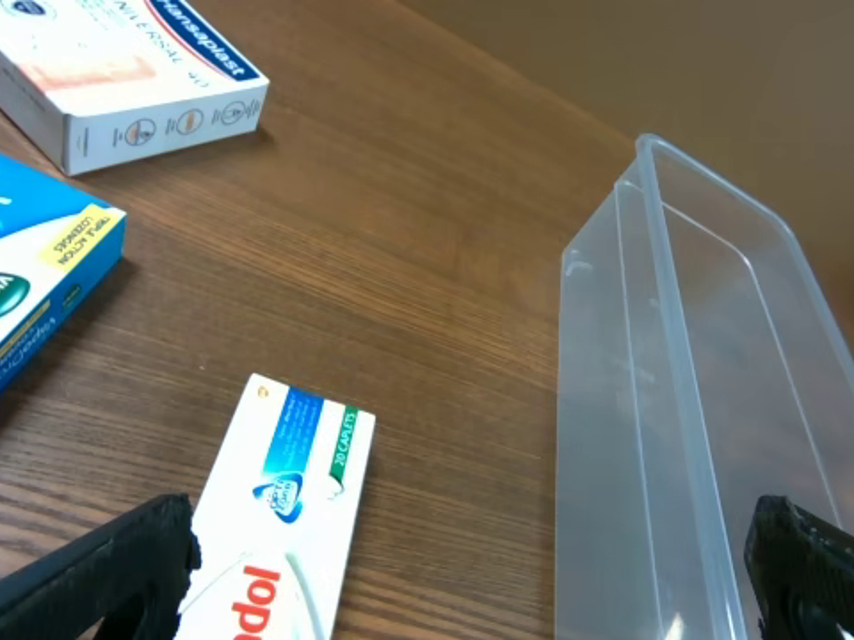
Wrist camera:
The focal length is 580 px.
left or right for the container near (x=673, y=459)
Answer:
right
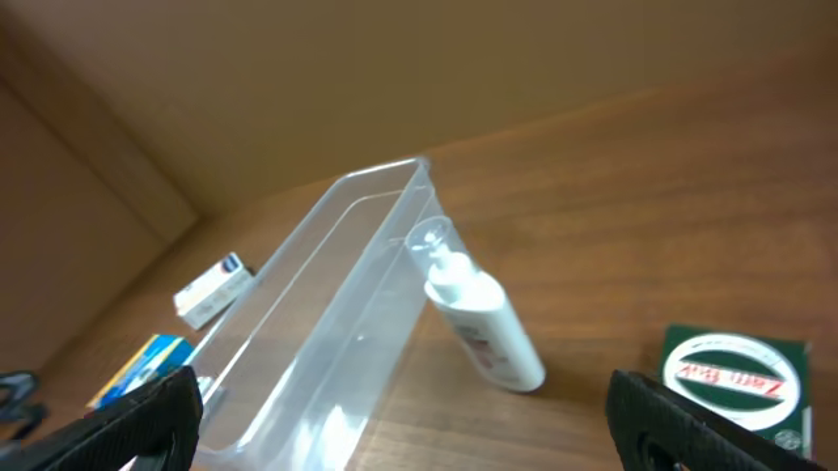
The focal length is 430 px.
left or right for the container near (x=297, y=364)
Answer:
left
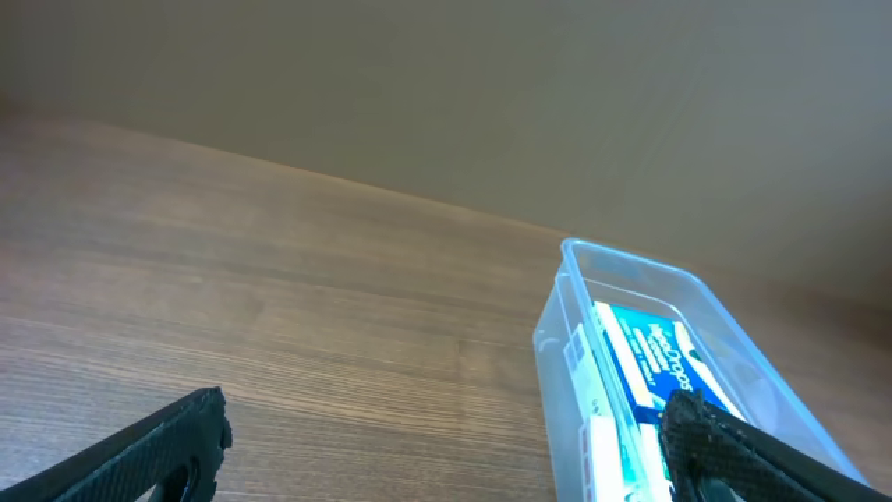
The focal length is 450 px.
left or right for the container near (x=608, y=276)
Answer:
right
